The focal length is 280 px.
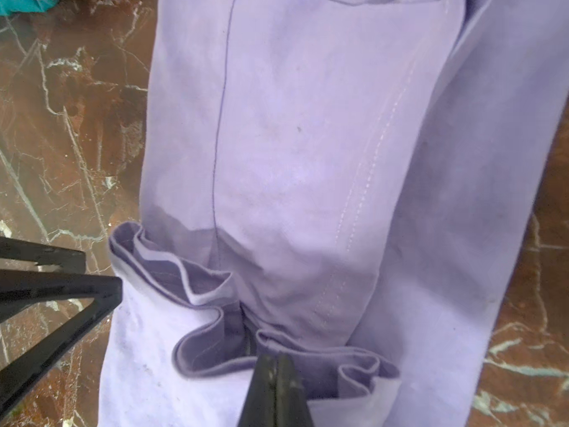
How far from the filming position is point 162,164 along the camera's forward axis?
7.07 inches

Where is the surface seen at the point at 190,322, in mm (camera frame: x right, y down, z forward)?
(-49, 53, 147)

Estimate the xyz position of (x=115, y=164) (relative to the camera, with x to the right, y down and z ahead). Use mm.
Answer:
(-138, -37, 222)

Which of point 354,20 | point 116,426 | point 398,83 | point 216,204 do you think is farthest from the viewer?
point 116,426

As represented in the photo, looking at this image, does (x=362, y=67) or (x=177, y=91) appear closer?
(x=362, y=67)

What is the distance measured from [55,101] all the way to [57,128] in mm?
25

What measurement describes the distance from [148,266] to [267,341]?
0.251ft

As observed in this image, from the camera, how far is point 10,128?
28.7cm

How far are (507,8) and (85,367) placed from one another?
14.14 inches

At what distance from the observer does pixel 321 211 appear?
14.1cm

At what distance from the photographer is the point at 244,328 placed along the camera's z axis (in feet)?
0.529

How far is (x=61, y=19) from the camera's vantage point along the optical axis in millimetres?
245

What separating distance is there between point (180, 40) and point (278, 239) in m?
0.135

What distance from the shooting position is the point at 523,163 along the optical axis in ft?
0.393

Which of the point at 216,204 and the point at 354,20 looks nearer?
the point at 354,20

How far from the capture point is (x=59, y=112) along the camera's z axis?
0.251 m

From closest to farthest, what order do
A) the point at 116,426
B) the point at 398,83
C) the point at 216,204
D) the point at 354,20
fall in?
1. the point at 398,83
2. the point at 354,20
3. the point at 216,204
4. the point at 116,426

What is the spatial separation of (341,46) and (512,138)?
0.272 ft

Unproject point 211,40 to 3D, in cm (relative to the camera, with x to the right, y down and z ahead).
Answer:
(-4.5, -9.8, 16.6)

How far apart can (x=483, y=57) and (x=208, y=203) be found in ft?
0.481

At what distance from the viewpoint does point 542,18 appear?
11.1cm

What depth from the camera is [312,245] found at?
0.473ft

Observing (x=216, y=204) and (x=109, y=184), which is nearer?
(x=216, y=204)
